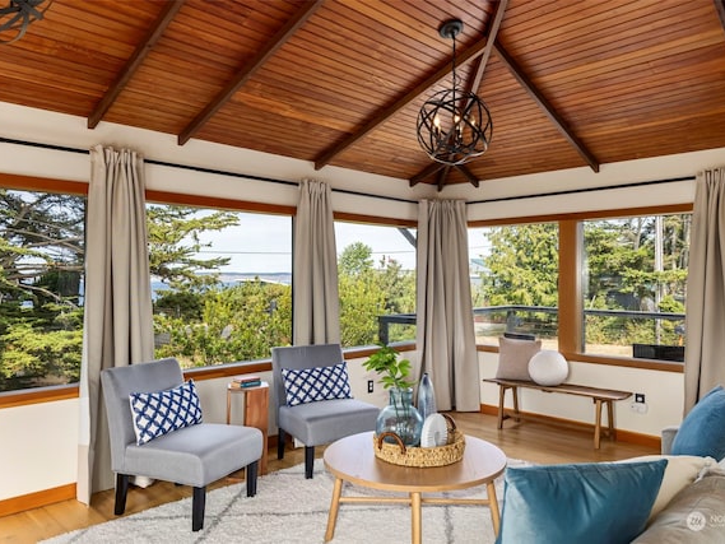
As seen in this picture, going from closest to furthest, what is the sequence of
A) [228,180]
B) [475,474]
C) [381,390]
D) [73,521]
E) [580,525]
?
[580,525]
[475,474]
[73,521]
[228,180]
[381,390]

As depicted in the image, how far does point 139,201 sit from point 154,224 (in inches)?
17.8

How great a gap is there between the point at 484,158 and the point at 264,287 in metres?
2.52

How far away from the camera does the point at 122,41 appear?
127 inches

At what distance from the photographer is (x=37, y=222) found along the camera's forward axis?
12.1 ft

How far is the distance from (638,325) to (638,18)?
2.73 meters

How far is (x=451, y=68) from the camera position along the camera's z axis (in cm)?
393

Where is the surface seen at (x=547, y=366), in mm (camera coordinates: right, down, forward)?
(1685, 859, 4983)

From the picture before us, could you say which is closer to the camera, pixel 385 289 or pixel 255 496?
pixel 255 496

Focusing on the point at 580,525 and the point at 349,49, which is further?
the point at 349,49

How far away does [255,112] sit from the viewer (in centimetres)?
417

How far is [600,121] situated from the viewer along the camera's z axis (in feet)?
14.5

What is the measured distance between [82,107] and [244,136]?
1198 millimetres

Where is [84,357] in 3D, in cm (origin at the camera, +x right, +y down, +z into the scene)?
(-180, 55, 361)

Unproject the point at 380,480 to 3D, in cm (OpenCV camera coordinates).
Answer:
(9, 102, 268)

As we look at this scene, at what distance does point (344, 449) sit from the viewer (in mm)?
3159

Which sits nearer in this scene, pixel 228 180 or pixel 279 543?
pixel 279 543

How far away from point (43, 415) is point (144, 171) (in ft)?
5.81

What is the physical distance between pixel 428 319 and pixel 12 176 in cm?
384

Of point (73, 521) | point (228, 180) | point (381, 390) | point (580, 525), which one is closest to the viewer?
point (580, 525)

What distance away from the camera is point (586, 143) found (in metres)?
4.77

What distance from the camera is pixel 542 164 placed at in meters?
5.31

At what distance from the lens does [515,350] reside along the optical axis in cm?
534
